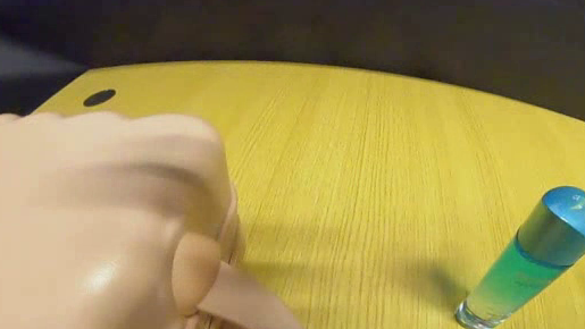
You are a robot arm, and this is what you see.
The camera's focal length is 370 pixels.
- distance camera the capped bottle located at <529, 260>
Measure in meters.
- It's roughly 0.158 meters from the lens.
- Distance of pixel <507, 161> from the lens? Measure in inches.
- It's roughly 15.3 inches from the lens.
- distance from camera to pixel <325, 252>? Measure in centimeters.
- It's about 28.9 centimeters away.
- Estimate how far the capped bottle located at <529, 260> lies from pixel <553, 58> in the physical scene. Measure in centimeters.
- Approximately 43.3 centimeters.
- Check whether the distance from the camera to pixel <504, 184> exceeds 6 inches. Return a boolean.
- True
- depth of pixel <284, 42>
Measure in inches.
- About 20.4 inches.
